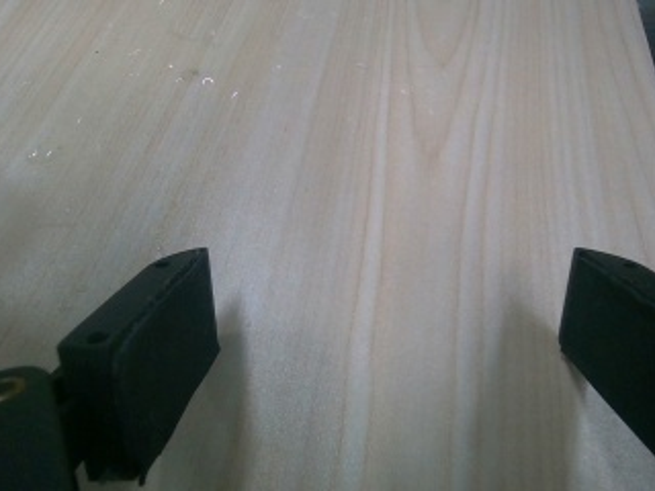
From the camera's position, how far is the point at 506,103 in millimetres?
137

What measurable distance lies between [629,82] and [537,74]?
0.098ft

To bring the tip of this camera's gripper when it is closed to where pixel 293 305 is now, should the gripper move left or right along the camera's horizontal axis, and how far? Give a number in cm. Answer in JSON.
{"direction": "left", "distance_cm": 2.2}

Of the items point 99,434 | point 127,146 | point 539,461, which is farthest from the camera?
point 127,146

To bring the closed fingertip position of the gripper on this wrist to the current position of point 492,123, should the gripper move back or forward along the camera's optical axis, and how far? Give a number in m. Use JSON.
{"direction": "forward", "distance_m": 0.020}

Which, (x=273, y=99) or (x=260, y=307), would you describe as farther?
(x=273, y=99)

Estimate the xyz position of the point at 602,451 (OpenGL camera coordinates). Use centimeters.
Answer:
(5.7, -4.3, -8.9)

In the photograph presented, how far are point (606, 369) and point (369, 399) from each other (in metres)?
0.046

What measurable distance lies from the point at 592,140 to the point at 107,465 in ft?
0.469

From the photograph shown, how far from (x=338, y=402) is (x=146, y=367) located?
4.4 centimetres

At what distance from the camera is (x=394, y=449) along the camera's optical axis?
9.1 cm

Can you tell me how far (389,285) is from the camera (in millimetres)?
108

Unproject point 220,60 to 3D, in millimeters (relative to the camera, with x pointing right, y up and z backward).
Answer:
(-36, 62, -149)

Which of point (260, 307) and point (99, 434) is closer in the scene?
point (99, 434)

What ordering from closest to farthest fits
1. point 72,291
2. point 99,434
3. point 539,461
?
point 99,434, point 539,461, point 72,291

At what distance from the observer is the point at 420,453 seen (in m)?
0.090

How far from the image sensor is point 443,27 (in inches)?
6.11

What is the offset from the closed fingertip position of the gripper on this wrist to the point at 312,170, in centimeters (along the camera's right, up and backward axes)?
(-1.8, 2.9, -1.3)

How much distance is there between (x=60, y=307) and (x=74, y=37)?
0.102 m

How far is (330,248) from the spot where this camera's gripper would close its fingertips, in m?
0.015

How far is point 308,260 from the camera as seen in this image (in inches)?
4.42

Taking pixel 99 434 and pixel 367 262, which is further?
pixel 367 262

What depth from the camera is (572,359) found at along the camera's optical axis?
96 mm

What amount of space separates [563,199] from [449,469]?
77 millimetres

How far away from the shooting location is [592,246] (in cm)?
11.2

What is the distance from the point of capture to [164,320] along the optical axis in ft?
0.239

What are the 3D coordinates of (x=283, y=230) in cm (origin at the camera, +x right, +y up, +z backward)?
(-1.1, 0.4, -11.7)
